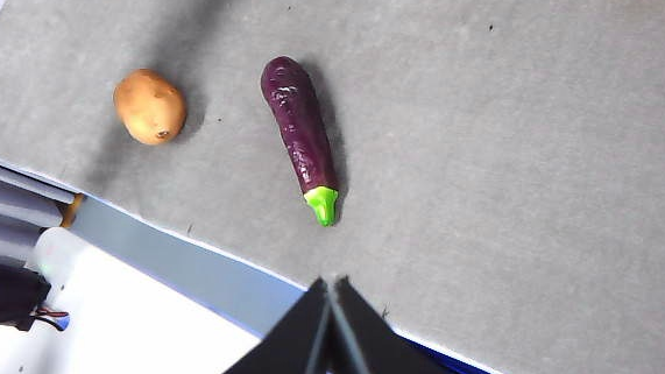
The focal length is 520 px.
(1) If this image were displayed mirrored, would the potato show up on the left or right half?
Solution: right
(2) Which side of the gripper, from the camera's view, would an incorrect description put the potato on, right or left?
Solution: right
